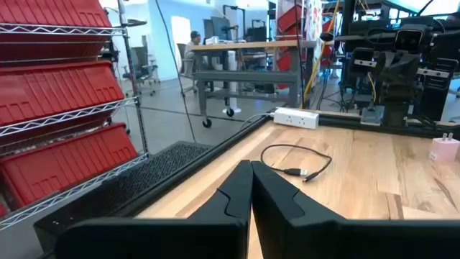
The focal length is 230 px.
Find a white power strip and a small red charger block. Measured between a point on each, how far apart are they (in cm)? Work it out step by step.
White power strip: at (300, 119), depth ≈ 71.3 cm
Small red charger block: at (444, 146), depth ≈ 46.7 cm
Offset across the image ≈ 23.0 cm
Depth offset = 71.3 - 46.7 = 24.6 cm
Distance = √(offset across the image² + depth offset²) = √(23.0² + 24.6²) = 33.7 cm
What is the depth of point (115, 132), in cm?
127.7
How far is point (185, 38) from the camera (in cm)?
488.0
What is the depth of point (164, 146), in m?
2.322
